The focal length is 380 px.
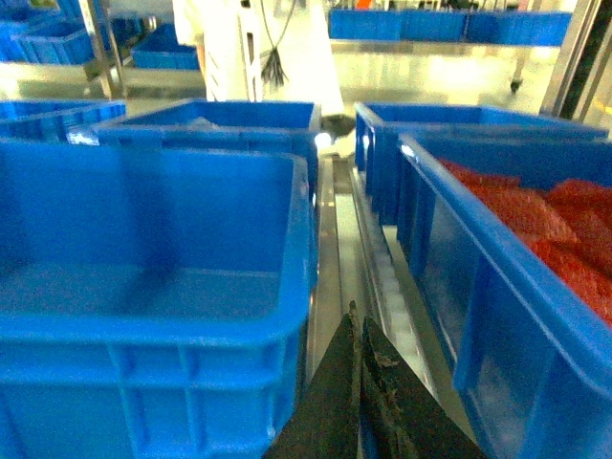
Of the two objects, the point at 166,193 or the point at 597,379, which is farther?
the point at 166,193

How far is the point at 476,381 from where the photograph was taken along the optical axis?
302mm

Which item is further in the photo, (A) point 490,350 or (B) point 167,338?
(A) point 490,350

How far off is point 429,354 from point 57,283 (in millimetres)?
447

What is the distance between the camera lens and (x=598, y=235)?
41.4cm

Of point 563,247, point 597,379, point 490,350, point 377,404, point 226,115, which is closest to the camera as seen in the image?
point 377,404

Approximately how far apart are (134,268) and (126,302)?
6.7 centimetres

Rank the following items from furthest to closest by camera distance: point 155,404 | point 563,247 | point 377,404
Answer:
point 563,247 → point 155,404 → point 377,404

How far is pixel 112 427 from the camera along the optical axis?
17.7 centimetres

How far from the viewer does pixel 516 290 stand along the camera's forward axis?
20.0 cm

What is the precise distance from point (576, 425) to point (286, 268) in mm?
153

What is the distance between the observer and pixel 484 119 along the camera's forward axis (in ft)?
2.925

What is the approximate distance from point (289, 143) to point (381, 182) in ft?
0.543

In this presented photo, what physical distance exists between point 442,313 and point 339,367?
35.6 cm

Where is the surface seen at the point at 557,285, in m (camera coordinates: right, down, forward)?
(0.118, 0.023, 0.184)

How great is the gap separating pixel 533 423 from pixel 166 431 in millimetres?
182

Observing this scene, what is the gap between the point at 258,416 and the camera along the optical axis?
0.179 m

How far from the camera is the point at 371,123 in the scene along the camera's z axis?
0.618m

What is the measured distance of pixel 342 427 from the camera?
0.063 m

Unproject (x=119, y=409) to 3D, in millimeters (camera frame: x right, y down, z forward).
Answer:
(-87, 77, 171)

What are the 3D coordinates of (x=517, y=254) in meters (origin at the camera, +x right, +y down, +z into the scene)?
(0.115, 0.010, 0.214)

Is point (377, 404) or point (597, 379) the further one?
point (597, 379)

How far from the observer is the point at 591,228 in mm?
428
